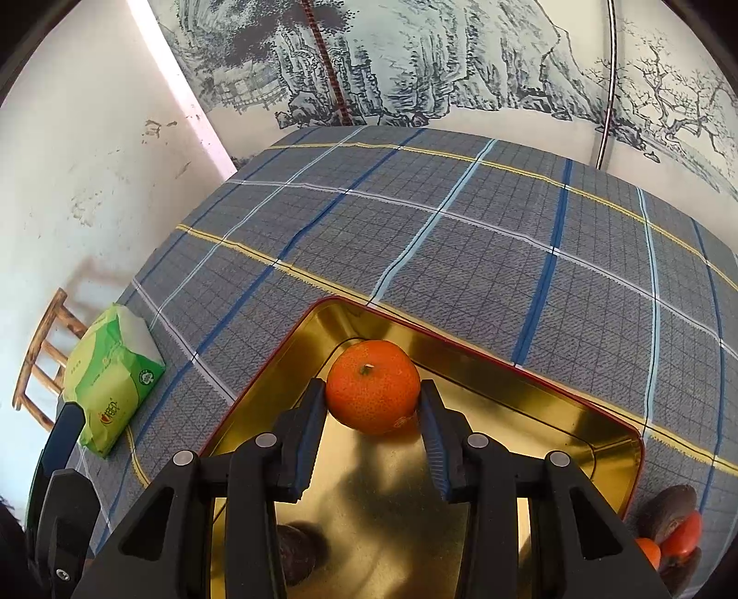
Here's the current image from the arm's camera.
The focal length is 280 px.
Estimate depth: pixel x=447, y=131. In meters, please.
about 0.329 meters
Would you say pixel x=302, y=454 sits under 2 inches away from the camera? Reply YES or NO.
NO
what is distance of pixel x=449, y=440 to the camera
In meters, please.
about 0.080 meters
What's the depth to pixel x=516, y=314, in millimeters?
about 166 millimeters
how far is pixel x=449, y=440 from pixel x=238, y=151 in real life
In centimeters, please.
about 93.1 centimeters
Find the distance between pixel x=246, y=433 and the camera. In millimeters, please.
about 128 millimeters
